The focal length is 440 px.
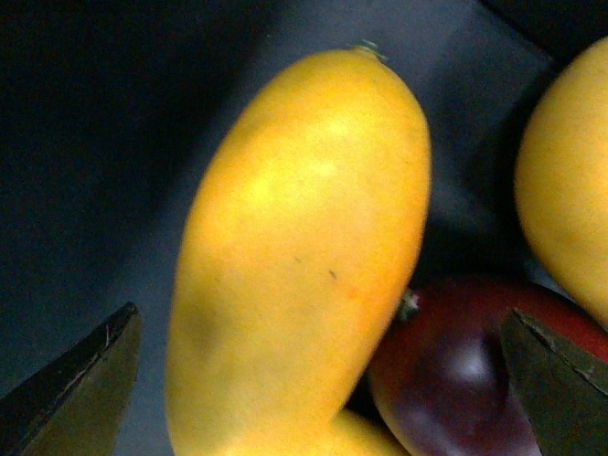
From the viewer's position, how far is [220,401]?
95 mm

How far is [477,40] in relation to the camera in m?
0.135

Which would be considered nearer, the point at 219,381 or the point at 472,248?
the point at 219,381

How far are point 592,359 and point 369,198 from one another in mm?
51

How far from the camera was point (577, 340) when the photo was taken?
4.12 inches

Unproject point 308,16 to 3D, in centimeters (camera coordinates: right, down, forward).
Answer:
(0.1, -6.6, 13.5)

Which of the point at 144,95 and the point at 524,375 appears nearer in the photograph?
the point at 524,375

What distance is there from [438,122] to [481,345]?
70mm

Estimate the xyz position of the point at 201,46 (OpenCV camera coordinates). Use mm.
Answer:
(-33, -58, 139)

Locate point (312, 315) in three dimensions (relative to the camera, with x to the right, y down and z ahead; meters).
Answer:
(0.002, 0.018, 0.089)

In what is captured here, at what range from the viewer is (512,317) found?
0.101m

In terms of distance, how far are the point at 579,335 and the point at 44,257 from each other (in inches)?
6.54

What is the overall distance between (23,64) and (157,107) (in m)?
0.047

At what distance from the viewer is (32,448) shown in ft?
0.202

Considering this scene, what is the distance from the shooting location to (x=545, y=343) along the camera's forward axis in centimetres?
8.8

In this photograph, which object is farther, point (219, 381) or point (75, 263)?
point (75, 263)

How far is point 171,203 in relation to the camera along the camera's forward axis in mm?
150

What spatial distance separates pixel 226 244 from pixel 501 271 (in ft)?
0.339

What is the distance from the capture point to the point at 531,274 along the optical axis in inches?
5.92

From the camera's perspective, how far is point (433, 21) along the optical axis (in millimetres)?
134

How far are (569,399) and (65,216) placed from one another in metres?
0.153
